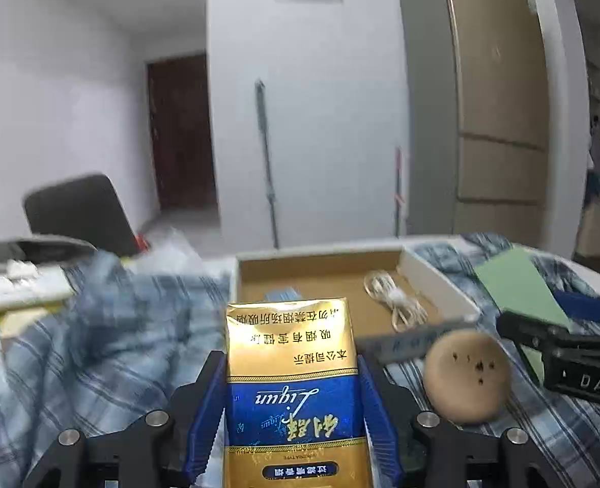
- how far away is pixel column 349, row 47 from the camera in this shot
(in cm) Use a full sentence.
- In this image, the depth of pixel column 349, row 47 is roughly 126.3 cm.
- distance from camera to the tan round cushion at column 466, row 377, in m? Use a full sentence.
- From the viewpoint of this photo, the tan round cushion at column 466, row 377 is 0.202 m away.
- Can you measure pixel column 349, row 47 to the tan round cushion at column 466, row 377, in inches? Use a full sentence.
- Measured point to point, pixel column 349, row 47 and the tan round cushion at column 466, row 377 are 58.6 in apart.
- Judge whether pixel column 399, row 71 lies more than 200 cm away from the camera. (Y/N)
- N
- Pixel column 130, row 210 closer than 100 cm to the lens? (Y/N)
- N
